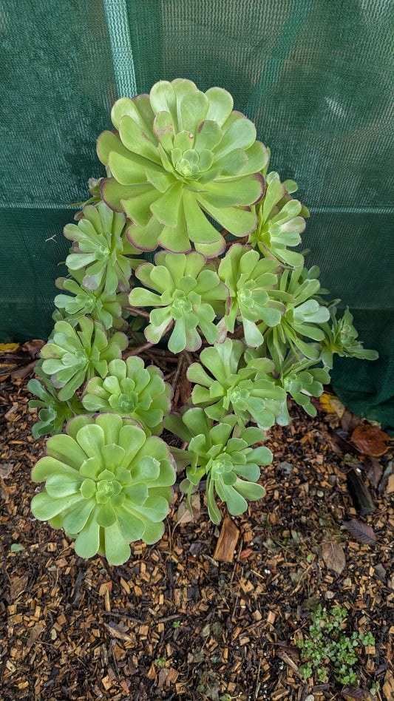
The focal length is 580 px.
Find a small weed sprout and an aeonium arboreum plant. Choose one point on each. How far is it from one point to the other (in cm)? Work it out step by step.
Small weed sprout: at (331, 646), depth ≈ 82.6 cm
Aeonium arboreum plant: at (177, 312), depth ≈ 64.8 cm
Offset in the image plane ≈ 51.0 cm
Depth offset = 82.6 - 64.8 = 17.8 cm
Total distance = sqrt(offset in the image plane^2 + depth offset^2) = sqrt(51.0^2 + 17.8^2) = 54.0 cm
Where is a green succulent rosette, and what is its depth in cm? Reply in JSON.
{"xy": [182, 168], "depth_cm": 58.6}
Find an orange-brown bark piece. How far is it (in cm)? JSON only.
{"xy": [226, 541], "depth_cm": 89.9}
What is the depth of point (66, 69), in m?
0.782
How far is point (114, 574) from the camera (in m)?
0.872
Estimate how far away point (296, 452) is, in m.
1.013
